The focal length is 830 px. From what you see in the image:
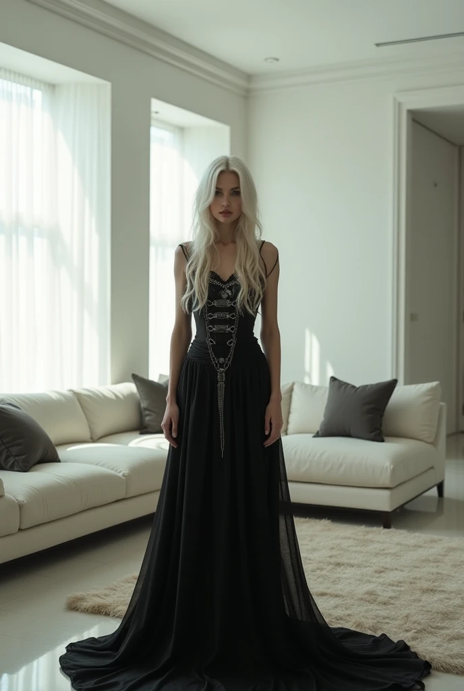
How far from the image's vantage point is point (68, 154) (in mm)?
5883

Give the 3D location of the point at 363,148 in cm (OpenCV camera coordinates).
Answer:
(115, -171, 725)

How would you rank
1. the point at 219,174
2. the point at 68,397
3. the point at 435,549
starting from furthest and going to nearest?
the point at 68,397, the point at 435,549, the point at 219,174

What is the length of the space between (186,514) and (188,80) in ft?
16.2

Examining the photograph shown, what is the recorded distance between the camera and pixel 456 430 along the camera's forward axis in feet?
29.6

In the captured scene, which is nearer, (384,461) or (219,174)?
(219,174)

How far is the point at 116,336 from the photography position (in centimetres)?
607

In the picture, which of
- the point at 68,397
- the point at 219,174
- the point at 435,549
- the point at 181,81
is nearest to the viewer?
the point at 219,174

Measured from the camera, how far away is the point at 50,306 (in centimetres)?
582

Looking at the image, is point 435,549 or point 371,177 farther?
point 371,177

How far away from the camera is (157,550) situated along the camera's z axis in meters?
2.84

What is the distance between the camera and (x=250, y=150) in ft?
25.7

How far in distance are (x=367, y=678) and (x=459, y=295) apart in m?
6.87

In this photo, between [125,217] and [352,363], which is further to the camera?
[352,363]

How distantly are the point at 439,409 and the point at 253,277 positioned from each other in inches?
123

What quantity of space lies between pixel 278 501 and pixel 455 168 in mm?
6831

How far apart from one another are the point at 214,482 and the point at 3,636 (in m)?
1.07

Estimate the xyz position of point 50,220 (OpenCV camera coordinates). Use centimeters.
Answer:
(-127, -87, 583)

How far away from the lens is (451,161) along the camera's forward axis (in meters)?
8.75

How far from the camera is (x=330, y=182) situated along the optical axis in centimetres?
743

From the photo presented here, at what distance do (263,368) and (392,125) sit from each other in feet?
15.6

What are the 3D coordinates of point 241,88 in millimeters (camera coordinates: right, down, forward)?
(83, -2353, 7629)

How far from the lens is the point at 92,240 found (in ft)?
19.7
